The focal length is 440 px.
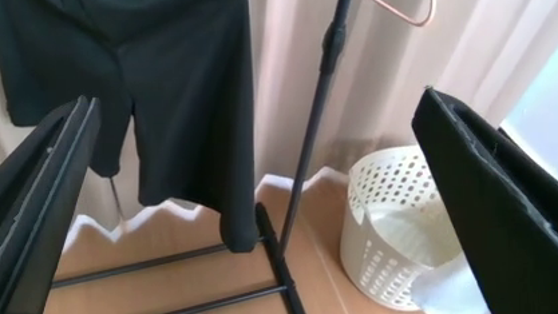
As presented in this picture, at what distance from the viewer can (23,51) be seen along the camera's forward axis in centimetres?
64.2

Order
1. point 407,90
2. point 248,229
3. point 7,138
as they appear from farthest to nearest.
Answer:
point 407,90, point 7,138, point 248,229

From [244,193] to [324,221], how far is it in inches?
36.28

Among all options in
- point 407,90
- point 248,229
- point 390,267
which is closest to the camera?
point 248,229

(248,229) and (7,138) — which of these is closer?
(248,229)

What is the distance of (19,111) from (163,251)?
69.4 cm

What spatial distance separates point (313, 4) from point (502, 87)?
798 mm

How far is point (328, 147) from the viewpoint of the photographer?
1.450 meters

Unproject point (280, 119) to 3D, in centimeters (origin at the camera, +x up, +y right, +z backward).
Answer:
(11.2, -0.1, -128.4)

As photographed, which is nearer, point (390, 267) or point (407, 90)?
point (390, 267)

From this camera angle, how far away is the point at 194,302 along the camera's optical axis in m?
1.208

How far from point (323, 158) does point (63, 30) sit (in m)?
1.036

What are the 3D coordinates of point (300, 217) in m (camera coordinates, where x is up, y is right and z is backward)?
(-0.190, 0.062, -1.437)

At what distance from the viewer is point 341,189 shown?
5.028 feet

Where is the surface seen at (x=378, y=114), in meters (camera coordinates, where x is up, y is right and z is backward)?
(0.132, 0.290, -1.346)

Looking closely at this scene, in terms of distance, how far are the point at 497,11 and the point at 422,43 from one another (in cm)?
20.2

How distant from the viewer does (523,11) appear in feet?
3.963

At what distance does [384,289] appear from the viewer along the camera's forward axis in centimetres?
118.5

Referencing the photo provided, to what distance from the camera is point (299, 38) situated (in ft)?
3.463

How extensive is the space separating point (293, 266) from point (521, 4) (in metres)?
0.937

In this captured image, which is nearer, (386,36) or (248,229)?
(248,229)

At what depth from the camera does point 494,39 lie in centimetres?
126.1

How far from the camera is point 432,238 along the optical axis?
1.403m
